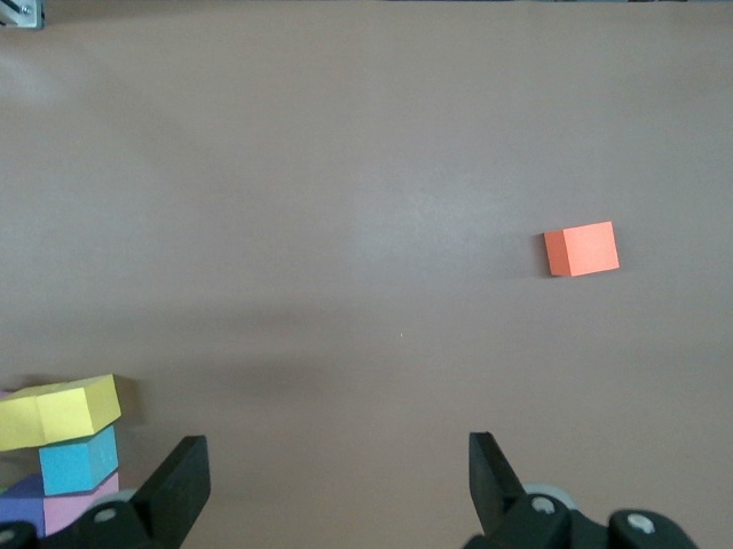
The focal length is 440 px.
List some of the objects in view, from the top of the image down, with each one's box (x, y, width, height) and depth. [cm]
1. orange cube: [544, 221, 76, 56], 54.1 cm
2. yellow cube: [37, 375, 84, 69], 53.4 cm
3. yellow cube: [0, 393, 46, 58], 53.4 cm
4. light blue cube: [39, 425, 79, 71], 53.6 cm

